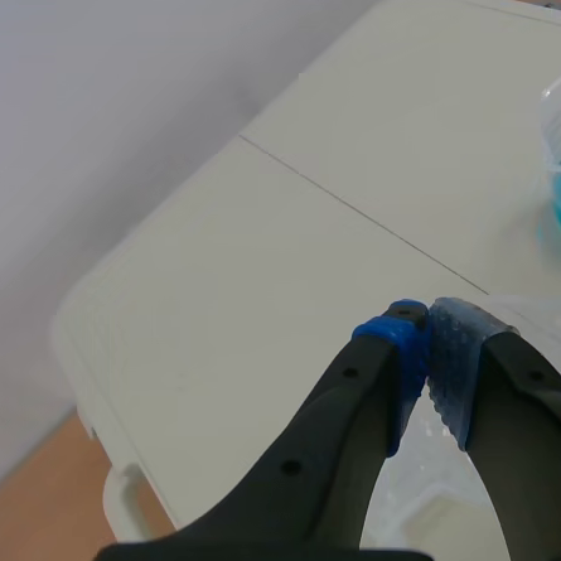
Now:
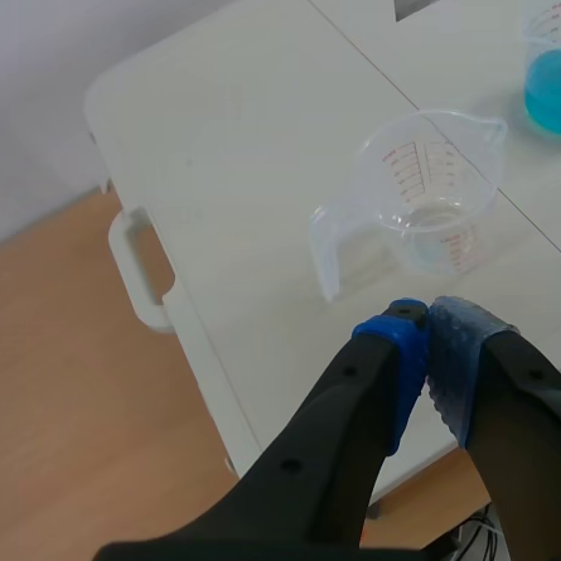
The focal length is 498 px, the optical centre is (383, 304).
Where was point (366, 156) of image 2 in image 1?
hidden
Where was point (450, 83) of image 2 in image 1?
[458, 216]
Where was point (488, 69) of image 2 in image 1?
[497, 188]
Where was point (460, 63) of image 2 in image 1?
[462, 188]
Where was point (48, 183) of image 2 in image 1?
[41, 402]
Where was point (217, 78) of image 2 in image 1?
[190, 271]
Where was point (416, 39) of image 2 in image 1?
[402, 171]
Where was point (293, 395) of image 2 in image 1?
out of view
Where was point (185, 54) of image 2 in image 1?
[151, 250]
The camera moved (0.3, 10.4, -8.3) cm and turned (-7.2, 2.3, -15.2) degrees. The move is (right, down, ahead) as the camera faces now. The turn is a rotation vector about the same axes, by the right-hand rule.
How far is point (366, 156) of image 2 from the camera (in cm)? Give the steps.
In image 1: hidden, so can't triangulate
Depth ≈ 32.8 cm
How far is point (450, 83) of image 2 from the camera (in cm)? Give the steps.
In image 1: (458, 216)
Lens distortion: small
Without the rotation = (458, 216) rotated by (7.2, -2.3, 15.2) degrees = (469, 172)
Disparity in y = 172 - 83 = 89 px
Pixels from centre = 172 - 304 = -132 px
Depth = (focal length * move down - pixels from centre * move ahead) / disparity = (498 * 10.4 - (-132) * (-8.3)) / 89 = (5179.2 - 1095.6) / 89 = 4083.6 / 89 = 45.9 cm
